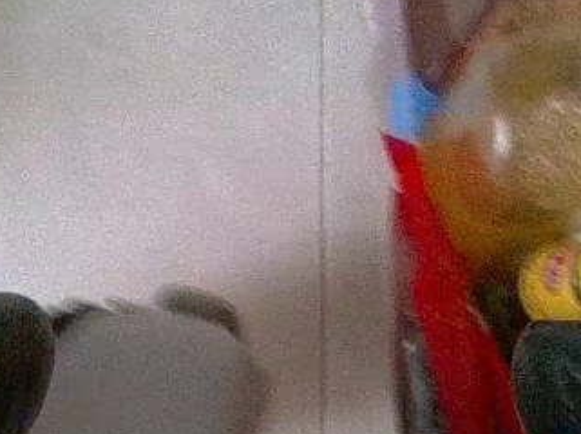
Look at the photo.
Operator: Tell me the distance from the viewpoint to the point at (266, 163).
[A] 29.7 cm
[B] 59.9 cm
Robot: [B] 59.9 cm
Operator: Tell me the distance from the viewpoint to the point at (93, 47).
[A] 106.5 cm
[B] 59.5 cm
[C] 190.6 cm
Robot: [B] 59.5 cm
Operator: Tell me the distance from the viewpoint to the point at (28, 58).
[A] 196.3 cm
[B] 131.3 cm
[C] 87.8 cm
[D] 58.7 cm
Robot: [D] 58.7 cm
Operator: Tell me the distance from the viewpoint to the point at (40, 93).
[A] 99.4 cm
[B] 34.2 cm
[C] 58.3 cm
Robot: [C] 58.3 cm
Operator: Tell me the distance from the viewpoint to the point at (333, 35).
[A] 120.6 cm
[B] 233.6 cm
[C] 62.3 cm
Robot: [C] 62.3 cm
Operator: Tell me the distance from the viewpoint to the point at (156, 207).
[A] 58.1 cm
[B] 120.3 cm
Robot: [A] 58.1 cm
